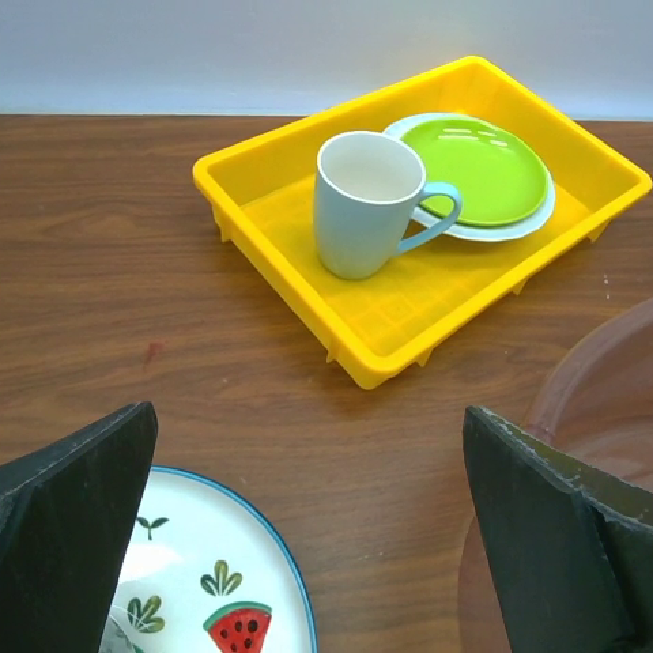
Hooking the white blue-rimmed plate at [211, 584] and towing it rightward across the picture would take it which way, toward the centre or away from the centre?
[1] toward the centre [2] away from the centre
[1] toward the centre
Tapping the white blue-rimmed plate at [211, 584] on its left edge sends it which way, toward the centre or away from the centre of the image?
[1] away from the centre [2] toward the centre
[2] toward the centre
